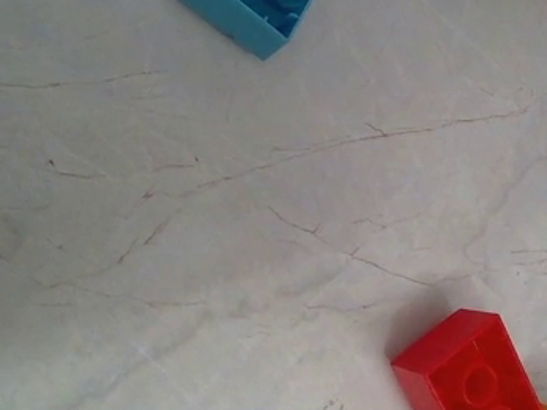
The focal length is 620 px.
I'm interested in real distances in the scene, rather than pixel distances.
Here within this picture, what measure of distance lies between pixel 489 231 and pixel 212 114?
0.103 m

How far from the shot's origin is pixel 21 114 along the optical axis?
0.525ft

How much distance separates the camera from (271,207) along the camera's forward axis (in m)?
0.182

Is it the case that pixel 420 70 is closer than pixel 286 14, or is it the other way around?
pixel 286 14

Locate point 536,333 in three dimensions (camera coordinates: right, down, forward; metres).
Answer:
(0.095, 0.046, 0.214)

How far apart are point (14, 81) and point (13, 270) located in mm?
47

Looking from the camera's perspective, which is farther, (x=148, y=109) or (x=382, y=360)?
(x=382, y=360)

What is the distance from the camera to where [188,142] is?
174mm

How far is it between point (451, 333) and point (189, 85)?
10.6 centimetres

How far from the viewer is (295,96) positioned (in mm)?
187

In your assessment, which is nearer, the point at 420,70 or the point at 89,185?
the point at 89,185

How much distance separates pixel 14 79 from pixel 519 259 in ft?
0.550

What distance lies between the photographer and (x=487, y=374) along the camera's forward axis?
180 millimetres

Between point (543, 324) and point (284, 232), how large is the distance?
0.347 feet

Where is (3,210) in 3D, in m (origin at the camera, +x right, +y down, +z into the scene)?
(-0.066, 0.002, 0.157)

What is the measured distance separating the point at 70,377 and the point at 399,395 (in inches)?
3.91

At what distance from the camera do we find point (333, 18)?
193 millimetres

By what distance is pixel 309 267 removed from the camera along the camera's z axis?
18.5 cm

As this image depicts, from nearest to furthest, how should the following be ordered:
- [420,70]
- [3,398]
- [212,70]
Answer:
1. [3,398]
2. [212,70]
3. [420,70]

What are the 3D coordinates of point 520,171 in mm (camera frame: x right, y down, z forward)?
(88, -12, 215)

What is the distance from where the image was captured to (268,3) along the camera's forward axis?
0.557 feet

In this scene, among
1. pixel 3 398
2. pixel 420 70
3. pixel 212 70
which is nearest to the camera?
pixel 3 398

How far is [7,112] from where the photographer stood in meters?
0.159
